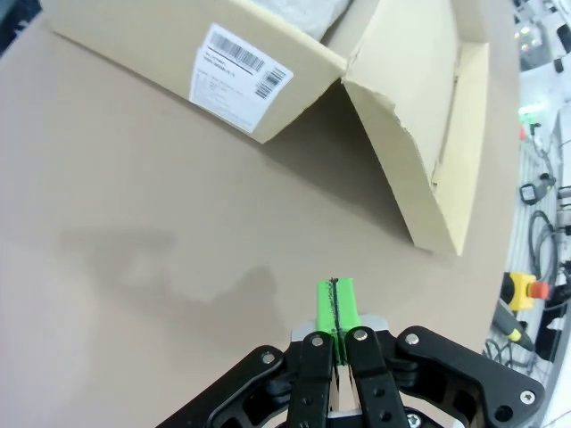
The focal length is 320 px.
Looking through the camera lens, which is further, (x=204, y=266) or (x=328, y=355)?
(x=204, y=266)

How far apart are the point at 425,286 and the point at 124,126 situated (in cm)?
30.6

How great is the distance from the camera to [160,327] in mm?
203

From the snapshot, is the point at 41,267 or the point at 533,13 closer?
the point at 41,267

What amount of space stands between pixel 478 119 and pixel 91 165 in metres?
0.391

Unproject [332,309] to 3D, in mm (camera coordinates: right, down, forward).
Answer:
(18, 37, 129)

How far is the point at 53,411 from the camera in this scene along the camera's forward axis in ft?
0.520

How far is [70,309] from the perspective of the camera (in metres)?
0.178

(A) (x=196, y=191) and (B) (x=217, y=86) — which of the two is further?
(A) (x=196, y=191)

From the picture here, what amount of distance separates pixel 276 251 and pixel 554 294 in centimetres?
94.3

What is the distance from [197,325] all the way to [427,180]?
0.584 ft

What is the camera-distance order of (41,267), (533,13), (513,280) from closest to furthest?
(41,267)
(513,280)
(533,13)

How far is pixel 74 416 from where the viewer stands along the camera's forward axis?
165 millimetres

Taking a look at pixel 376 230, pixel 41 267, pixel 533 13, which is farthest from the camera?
pixel 533 13

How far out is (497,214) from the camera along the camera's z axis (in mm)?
377

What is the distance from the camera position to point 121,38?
0.171 meters

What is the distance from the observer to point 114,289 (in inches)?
7.59

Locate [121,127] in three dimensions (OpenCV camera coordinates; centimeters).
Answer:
(-12.0, -6.6, 20.4)

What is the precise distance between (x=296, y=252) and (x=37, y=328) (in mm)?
204

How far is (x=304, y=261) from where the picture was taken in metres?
0.252

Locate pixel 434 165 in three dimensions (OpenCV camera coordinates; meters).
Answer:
(0.154, -0.058, 0.318)

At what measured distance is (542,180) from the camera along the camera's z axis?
671mm

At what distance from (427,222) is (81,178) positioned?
10.01 inches
